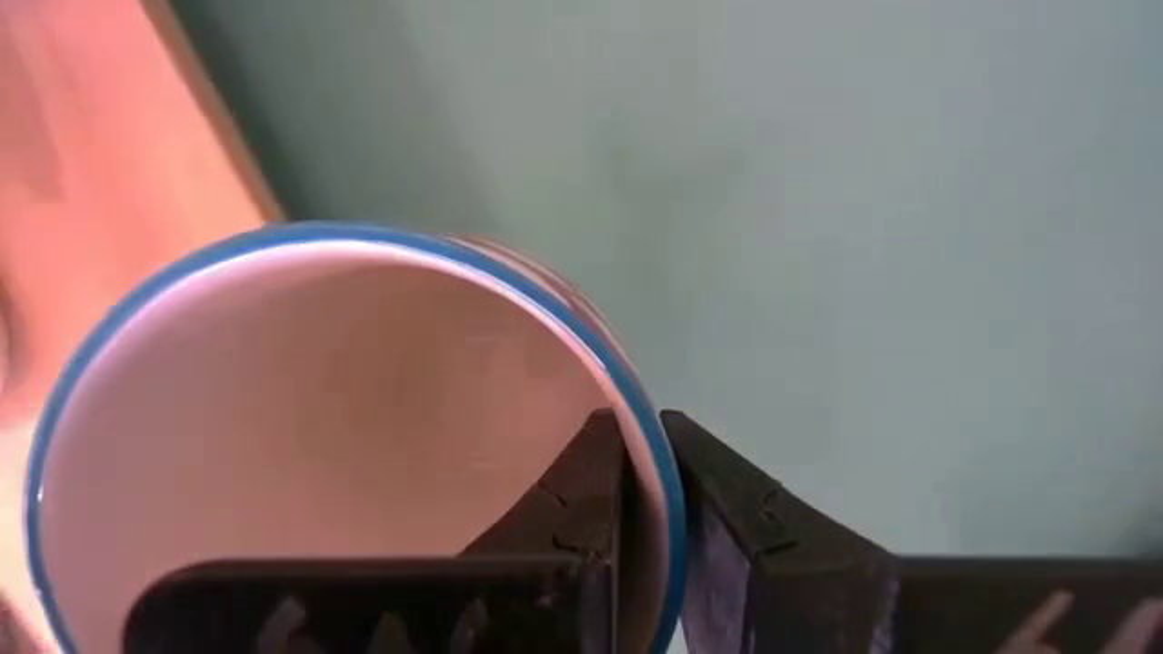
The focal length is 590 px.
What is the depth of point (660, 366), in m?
0.219
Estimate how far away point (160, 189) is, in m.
0.180
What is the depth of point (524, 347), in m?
0.122
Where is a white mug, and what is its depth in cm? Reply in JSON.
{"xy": [329, 391], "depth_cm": 11.7}
